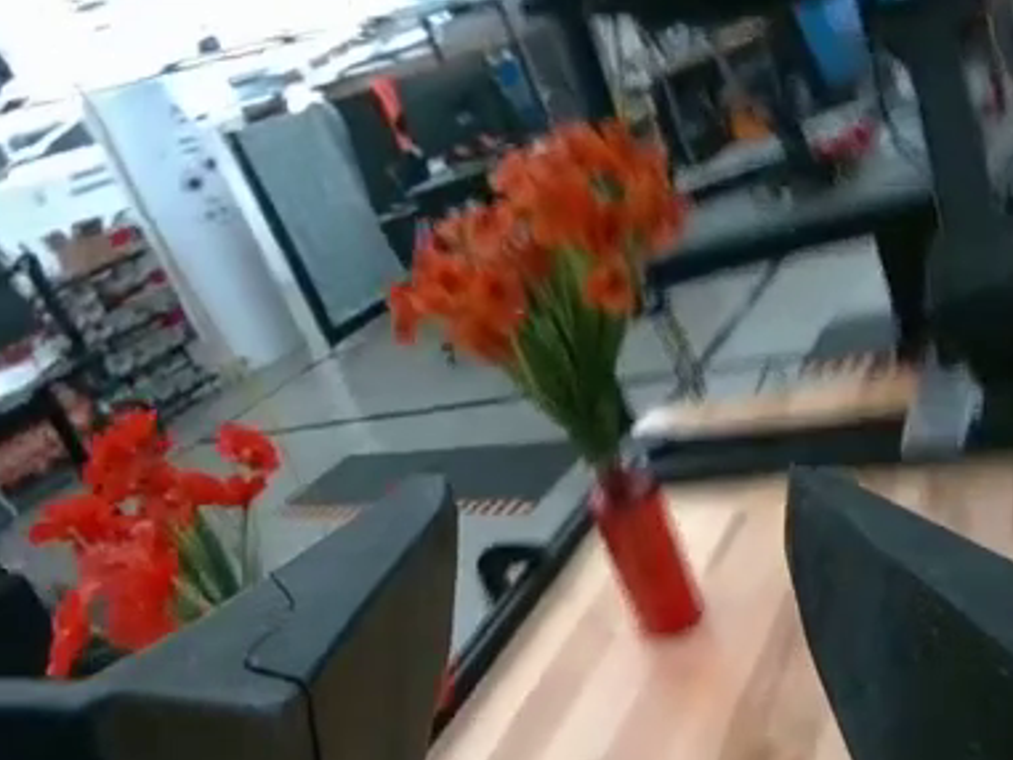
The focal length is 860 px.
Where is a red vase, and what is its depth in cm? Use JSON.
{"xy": [631, 508], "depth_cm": 59.9}
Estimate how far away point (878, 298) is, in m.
3.272
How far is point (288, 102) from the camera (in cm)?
584.5
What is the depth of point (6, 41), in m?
4.858
